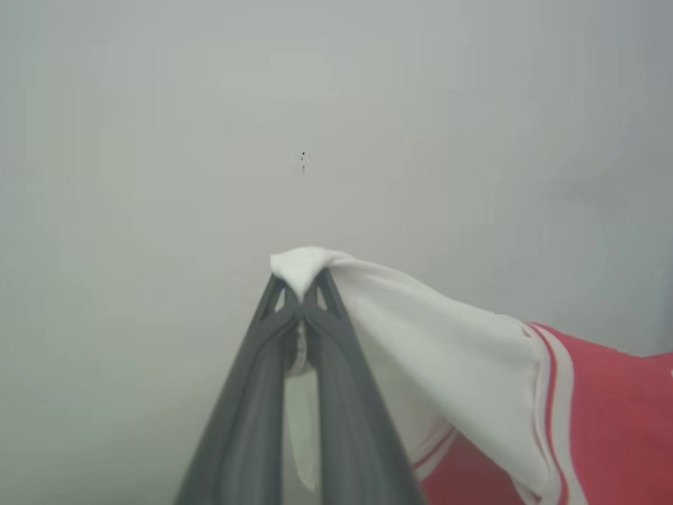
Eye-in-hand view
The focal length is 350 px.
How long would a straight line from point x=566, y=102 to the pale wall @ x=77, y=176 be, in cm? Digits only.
97.4
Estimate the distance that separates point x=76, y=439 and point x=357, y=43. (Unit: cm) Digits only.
84.8
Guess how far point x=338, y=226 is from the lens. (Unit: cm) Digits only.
63.9
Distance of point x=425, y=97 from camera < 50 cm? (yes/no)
no
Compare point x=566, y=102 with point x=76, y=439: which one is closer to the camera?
point x=76, y=439
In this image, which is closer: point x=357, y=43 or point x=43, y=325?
point x=43, y=325
